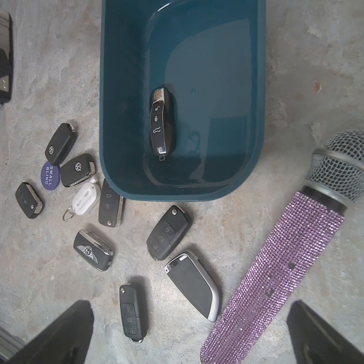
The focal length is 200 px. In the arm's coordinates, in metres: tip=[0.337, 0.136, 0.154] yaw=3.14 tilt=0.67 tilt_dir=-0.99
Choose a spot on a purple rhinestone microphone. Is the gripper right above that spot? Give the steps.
Purple rhinestone microphone: at (283, 252)
Spot straight below the gripper: (241, 250)
Error right in the image ≈ 0.041 m
Error up in the image ≈ 0.008 m
Image right, in the arm's axes = (cos(yaw), sin(yaw)) = (cos(3.14), sin(3.14)) = (-1.000, 0.002)
Image up, in the arm's axes = (-sin(yaw), cos(yaw)) = (-0.002, -1.000)
Move = error right × image right + error up × image up = 0.041 × (-1.000, 0.002) + 0.008 × (-0.002, -1.000) = (-0.041, -0.008) m
New position = tip + move = (0.337, 0.136) + (-0.041, -0.008) = (0.296, 0.128) m
Distance to move = √((-0.041)² + (-0.008)²) = 0.042 m
Lined up (within 0.02 m)? 0.042 ≥ 0.02, so no
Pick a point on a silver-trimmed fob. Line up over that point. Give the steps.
Silver-trimmed fob: at (162, 124)
Spot straight below the gripper: (241, 250)
Error right in the image ≈ -0.088 m
Error up in the image ≈ 0.137 m
Image right, in the arm's axes = (cos(yaw), sin(yaw)) = (cos(3.14), sin(3.14)) = (-1.000, 0.002)
Image up, in the arm's axes = (-sin(yaw), cos(yaw)) = (-0.002, -1.000)
Move = error right × image right + error up × image up = -0.088 × (-1.000, 0.002) + 0.137 × (-0.002, -1.000) = (0.088, -0.137) m
New position = tip + move = (0.337, 0.136) + (0.088, -0.137) = (0.425, -0.001) m
Distance to move = √(0.088² + (-0.137)²) = 0.163 m
Lined up before the move (within 0.02 m)? 0.163 ≥ 0.02, so no
